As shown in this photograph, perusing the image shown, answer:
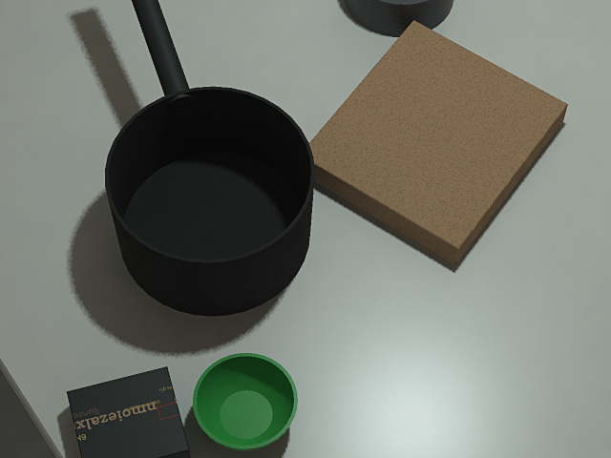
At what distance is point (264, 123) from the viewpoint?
129.3 centimetres

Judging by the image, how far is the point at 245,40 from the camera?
1419 mm

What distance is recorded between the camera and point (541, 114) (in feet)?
4.41

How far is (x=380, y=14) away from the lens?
1.40 meters

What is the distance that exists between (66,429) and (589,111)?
1.798 feet

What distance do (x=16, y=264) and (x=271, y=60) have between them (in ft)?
1.00

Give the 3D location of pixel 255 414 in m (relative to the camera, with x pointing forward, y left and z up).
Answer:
(1.221, 0.040, -0.149)

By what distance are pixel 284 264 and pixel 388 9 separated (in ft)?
0.94

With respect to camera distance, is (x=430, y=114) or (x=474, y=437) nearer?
(x=474, y=437)

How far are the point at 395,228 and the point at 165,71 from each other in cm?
23.8

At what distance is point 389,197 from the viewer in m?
1.30

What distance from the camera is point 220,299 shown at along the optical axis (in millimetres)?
1244

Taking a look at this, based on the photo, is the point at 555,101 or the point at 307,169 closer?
the point at 307,169

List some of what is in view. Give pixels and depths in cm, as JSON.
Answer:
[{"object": "bowl", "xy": [244, 401], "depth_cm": 122.7}]

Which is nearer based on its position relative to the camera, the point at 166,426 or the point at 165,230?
the point at 166,426

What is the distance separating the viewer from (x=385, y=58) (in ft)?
4.51

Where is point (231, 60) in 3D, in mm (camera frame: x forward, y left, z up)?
(1407, 68, 156)

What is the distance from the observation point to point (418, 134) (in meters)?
1.33
